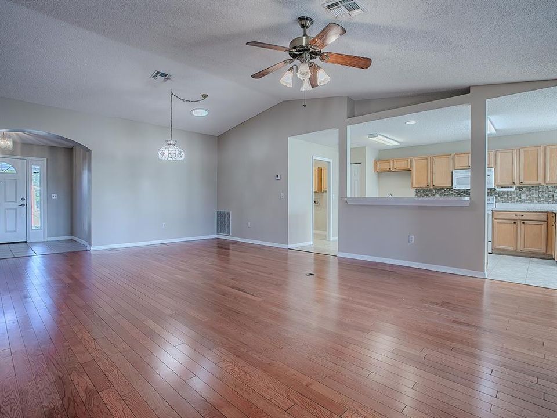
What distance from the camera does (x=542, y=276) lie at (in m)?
4.11

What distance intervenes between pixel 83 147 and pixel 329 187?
18.2 feet

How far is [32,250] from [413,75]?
7.85 meters

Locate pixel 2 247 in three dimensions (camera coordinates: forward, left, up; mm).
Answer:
(6738, 6323, -869)

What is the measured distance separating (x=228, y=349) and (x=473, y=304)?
8.19ft

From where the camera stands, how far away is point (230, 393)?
1.61 meters

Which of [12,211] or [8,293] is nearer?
[8,293]

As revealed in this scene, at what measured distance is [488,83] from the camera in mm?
3863

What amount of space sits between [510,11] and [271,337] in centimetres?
326

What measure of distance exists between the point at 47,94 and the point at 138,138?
1840 millimetres

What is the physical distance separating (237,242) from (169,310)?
4.41m

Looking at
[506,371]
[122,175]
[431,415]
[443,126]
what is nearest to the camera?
[431,415]

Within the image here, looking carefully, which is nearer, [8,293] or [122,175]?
[8,293]

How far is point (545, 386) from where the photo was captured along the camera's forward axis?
65.8 inches

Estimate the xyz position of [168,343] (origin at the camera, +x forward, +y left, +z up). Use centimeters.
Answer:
(216, 81, -99)

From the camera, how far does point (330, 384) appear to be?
1.68 meters

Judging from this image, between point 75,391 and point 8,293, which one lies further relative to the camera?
point 8,293

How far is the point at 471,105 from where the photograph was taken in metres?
4.04

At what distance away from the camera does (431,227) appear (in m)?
4.47

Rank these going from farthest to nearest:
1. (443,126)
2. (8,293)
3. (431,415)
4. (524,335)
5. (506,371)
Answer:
(443,126) → (8,293) → (524,335) → (506,371) → (431,415)

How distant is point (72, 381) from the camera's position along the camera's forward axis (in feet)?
5.64

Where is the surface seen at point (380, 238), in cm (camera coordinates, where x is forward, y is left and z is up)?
(502, -174, -50)

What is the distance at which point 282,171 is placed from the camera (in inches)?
253
